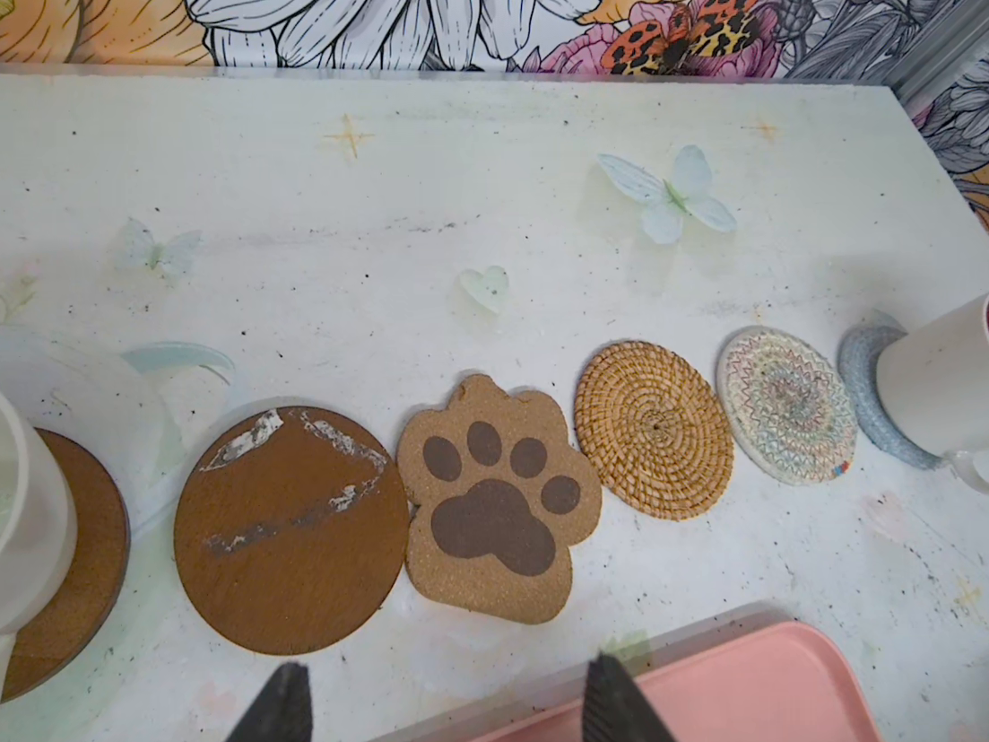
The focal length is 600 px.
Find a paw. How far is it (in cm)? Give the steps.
Location: (498, 501)
Endpoints: (465, 607), (522, 393)
Span in pixels = √((522 - 465)² + (607 - 393)²) = 221 px
Real span ≈ 11.5 cm
Depth = focal length · real span / span in pixels = 600 · 11.5 / 221 = 31.2 cm
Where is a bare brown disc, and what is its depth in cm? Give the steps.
Location: (291, 528)
Endpoints: (173, 531), (406, 531)
Span in pixels = 406 - 173 = 233 px
Real span ≈ 10.7 cm
Depth = focal length · real span / span in pixels = 600 · 10.7 / 233 = 27.6 cm
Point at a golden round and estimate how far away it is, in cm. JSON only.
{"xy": [653, 428], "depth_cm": 37.1}
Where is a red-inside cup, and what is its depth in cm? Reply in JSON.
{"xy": [982, 385], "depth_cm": 36.1}
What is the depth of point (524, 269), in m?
0.405
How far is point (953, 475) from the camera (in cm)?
42.6
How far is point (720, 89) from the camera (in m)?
0.549
